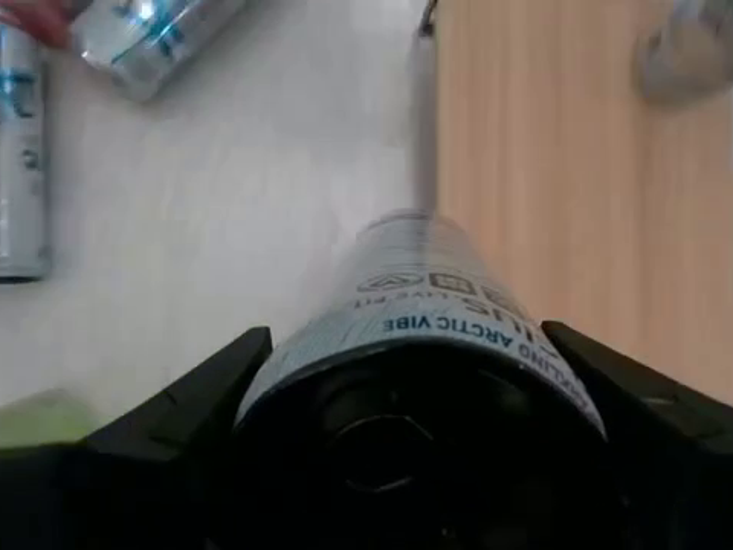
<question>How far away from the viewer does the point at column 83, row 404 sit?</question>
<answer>approximately 32.6 cm</answer>
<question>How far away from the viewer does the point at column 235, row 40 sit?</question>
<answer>approximately 34.6 cm</answer>
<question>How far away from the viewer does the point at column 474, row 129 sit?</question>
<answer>approximately 31.5 cm</answer>
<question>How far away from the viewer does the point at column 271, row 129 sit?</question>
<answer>approximately 34.6 cm</answer>
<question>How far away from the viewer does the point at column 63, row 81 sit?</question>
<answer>approximately 33.4 cm</answer>
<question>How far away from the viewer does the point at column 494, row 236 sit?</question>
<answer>approximately 31.2 cm</answer>
